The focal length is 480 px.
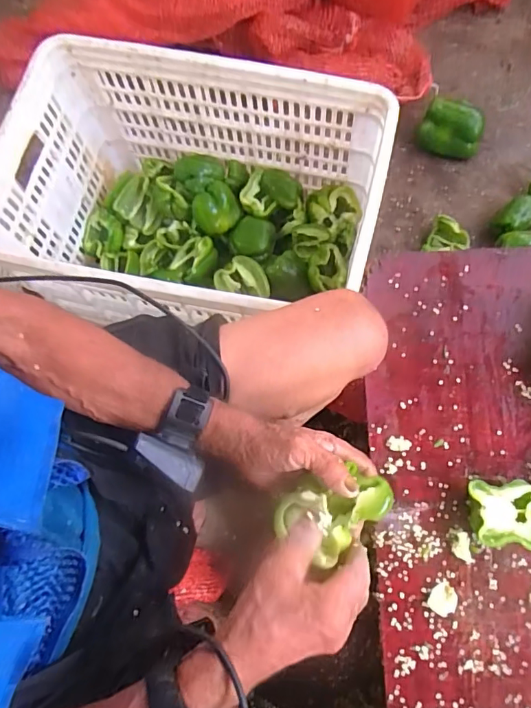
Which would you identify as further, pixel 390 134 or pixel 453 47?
pixel 453 47

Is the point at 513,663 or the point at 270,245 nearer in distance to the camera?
the point at 513,663

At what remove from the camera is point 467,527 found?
495mm

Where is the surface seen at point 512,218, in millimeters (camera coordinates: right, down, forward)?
(473, -258, 909)

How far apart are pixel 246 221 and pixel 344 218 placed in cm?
18.3

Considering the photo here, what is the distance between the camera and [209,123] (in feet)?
2.836

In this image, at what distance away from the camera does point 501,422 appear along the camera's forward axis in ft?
1.722

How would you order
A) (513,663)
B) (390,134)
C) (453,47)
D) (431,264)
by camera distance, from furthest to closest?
(453,47)
(390,134)
(431,264)
(513,663)

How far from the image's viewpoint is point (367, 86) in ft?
2.298

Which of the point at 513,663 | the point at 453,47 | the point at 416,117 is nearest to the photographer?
the point at 513,663

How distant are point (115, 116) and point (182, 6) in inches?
14.40

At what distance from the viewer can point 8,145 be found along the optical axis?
2.310 ft

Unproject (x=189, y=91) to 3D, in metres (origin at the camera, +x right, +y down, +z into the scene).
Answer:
(-0.119, -0.417, 0.800)

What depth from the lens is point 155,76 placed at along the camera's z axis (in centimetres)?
78.7

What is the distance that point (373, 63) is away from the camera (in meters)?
1.147

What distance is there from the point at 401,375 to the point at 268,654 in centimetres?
32.4

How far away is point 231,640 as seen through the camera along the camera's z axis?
346mm

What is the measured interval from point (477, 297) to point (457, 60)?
1133mm

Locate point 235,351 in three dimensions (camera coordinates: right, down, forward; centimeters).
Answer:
(-2.9, -0.1, 47.8)

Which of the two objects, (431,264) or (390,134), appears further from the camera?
(390,134)

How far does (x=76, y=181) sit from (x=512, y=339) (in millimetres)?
770

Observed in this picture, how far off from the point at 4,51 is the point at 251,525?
114.5 cm

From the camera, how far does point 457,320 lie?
563 millimetres
